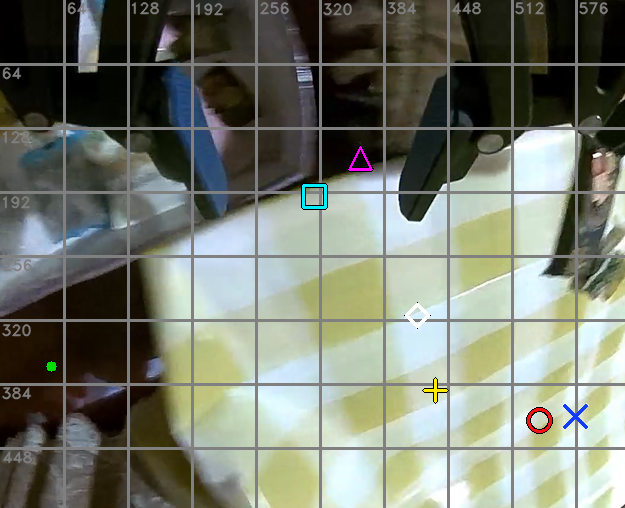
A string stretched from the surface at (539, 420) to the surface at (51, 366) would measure 1.27 metres.
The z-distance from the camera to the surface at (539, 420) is 0.37 metres.
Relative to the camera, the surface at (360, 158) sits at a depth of 0.24 metres.
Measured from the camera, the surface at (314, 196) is 0.21 metres away.
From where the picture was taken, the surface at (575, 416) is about 0.39 metres away.
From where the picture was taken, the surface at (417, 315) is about 0.26 metres away.
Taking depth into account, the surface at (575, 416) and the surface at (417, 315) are 0.38 metres apart.
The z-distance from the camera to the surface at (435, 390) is 0.29 metres.
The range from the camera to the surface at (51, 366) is 0.91 metres.
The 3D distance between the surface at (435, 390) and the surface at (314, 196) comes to 0.21 metres.
